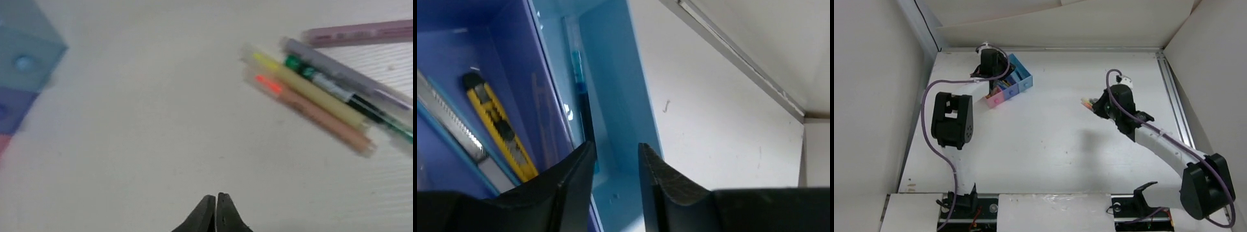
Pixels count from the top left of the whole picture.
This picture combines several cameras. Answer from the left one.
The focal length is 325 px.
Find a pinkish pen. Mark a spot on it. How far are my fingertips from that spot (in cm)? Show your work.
Where the fingertips would meet: at (217, 201), depth ~ 14.9 cm
Pinkish pen: at (390, 31), depth ~ 21.7 cm
Forward = object depth - fingertip depth = 21.7 - 14.9 = 6.8 cm
Right of the fingertips ~ 11.5 cm
Down from the fingertips ~ -10.6 cm
Total distance = sqrt(forward**2 + right**2 + down**2) = sqrt(6.8**2 + 11.5**2 + (-10.6)**2) = 17.1 cm
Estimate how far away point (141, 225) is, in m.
0.33
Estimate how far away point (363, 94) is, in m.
0.23
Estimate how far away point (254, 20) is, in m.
0.27
